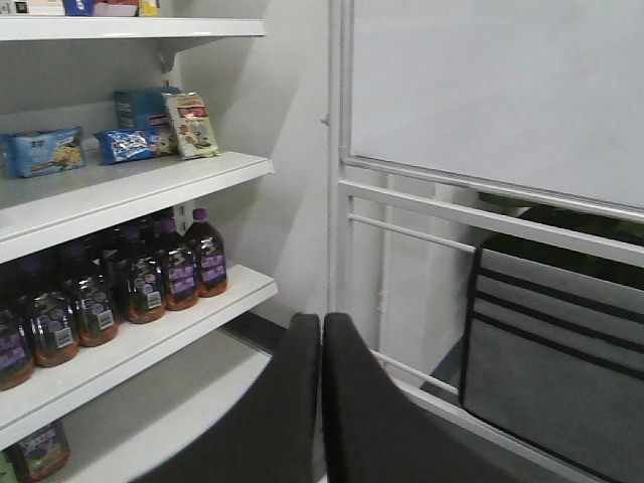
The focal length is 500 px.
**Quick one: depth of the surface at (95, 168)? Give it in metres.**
about 1.056 metres

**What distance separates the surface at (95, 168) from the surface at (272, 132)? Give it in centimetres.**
about 46.5 centimetres

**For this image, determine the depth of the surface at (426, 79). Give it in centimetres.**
about 69.2 centimetres

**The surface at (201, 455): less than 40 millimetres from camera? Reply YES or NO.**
NO

